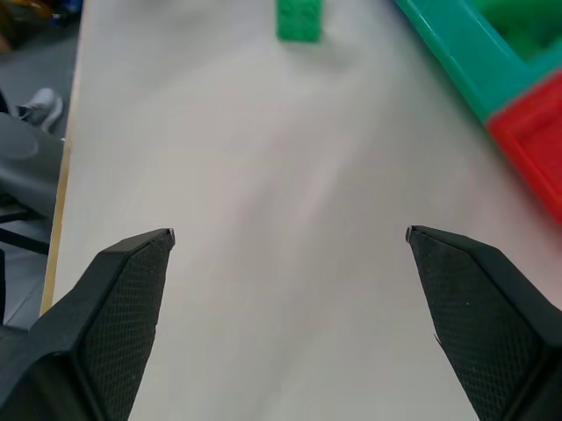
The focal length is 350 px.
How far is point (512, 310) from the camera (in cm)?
6.1
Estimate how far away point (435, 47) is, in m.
0.212
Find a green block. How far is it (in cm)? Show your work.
Location: (299, 17)
Edges: (277, 21), (320, 21)
Span in the image = 320 − 277 = 43 px
Real span ≈ 3.0 cm
Distance = focal length × real span ÷ span in the image = 350 × 3.0 ÷ 43 = 24.4 cm
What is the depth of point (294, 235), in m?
0.183
